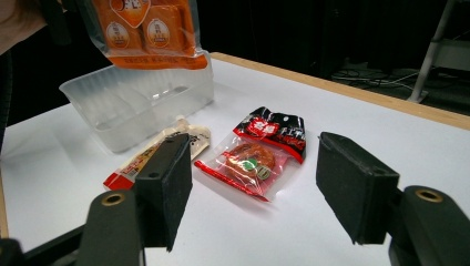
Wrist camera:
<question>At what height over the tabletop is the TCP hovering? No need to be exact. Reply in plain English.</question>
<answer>To bring its tips level with the tabletop, the hand must descend 156 mm.</answer>
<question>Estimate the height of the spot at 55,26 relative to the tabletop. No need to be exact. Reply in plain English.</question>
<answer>The spot at 55,26 is 178 mm above the tabletop.</answer>
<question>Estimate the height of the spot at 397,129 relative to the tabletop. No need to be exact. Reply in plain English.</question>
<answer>Relative to the tabletop, the height of the spot at 397,129 is 0 mm.</answer>
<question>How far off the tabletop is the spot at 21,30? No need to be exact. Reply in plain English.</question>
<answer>Relative to the tabletop, the height of the spot at 21,30 is 182 mm.</answer>
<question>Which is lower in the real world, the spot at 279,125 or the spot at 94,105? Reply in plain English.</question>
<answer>The one that's lower is the spot at 279,125.</answer>
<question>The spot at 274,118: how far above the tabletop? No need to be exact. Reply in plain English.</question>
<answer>Measured up from the tabletop, the spot at 274,118 is at 20 mm.</answer>
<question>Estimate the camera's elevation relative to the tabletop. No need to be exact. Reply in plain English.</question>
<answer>The lens's height over the tabletop is 229 mm.</answer>
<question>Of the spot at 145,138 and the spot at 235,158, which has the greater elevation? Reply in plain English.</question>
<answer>The one that's higher is the spot at 235,158.</answer>
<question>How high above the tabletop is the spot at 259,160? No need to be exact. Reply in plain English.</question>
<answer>The spot at 259,160 is 22 mm above the tabletop.</answer>
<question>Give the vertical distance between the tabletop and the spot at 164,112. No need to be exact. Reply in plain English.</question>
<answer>The spot at 164,112 is 32 mm above the tabletop.</answer>
